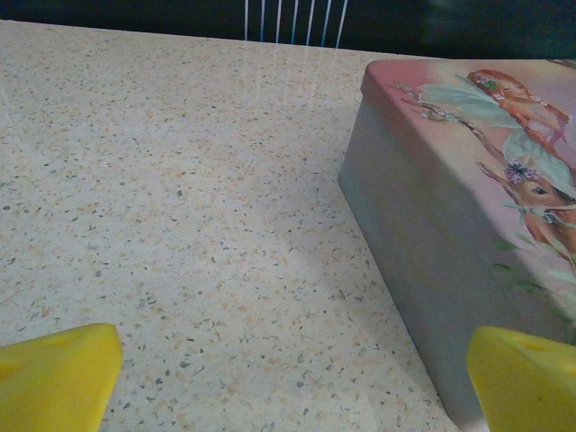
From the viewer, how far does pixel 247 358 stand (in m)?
0.164

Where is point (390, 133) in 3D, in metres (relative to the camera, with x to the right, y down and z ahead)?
(0.051, -0.041, 0.173)

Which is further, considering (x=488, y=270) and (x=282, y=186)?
(x=282, y=186)

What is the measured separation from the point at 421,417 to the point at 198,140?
0.224 metres

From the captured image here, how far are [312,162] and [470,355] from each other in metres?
0.190

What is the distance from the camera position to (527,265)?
4.27 inches

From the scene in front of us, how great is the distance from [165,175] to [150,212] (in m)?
0.034

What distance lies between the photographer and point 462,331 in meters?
0.140

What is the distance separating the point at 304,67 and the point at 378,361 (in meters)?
0.300

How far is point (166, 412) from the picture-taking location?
0.477 ft

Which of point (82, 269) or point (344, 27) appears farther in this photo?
point (344, 27)

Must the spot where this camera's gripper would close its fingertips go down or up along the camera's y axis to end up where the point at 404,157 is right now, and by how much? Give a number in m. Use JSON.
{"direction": "up", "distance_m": 0.061}

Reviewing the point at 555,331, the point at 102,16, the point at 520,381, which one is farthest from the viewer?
the point at 102,16

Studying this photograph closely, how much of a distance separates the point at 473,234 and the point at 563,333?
4.0 cm

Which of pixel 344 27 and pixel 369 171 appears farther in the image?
pixel 344 27

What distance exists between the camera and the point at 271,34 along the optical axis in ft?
1.349

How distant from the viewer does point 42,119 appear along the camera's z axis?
264 mm

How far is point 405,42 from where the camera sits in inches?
17.13

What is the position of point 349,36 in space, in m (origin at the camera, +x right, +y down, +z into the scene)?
(0.075, -0.218, 0.423)

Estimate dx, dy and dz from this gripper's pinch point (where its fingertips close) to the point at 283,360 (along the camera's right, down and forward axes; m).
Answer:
(-0.004, 0.034, 0.072)

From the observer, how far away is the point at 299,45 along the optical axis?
402 mm

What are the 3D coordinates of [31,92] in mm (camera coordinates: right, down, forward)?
(-212, -102, 287)

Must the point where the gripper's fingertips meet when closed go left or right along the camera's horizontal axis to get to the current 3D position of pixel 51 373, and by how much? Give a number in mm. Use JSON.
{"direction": "left", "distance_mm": 48}

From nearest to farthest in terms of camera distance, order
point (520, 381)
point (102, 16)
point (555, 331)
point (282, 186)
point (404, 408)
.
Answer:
1. point (520, 381)
2. point (555, 331)
3. point (404, 408)
4. point (282, 186)
5. point (102, 16)

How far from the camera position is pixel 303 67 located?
367 mm

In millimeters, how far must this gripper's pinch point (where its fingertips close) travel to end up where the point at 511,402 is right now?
51
